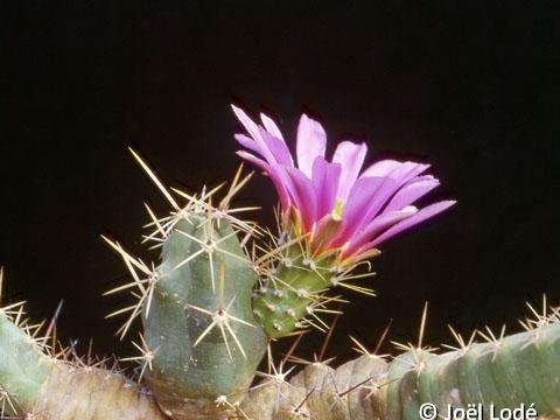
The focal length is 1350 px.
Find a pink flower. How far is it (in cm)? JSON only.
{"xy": [337, 187], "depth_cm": 39.3}
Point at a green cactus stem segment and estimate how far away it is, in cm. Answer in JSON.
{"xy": [203, 324], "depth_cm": 40.2}
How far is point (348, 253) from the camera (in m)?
0.41
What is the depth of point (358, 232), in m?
0.40
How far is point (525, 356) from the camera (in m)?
0.38
